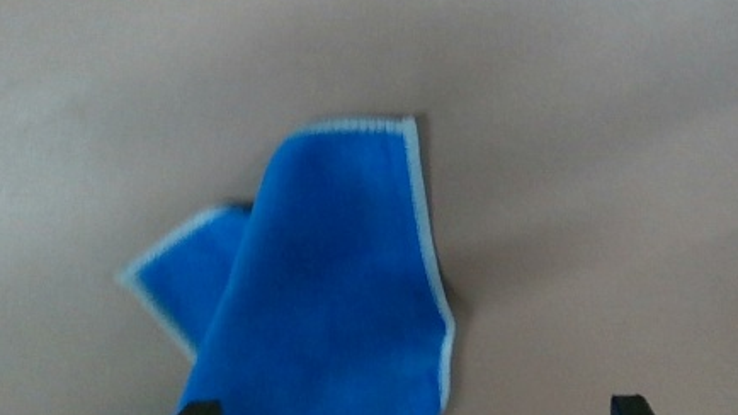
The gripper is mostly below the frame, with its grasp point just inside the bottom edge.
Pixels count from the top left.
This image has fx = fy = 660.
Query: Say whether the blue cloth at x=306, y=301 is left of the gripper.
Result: yes
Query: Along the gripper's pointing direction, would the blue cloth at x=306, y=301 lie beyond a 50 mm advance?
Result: yes
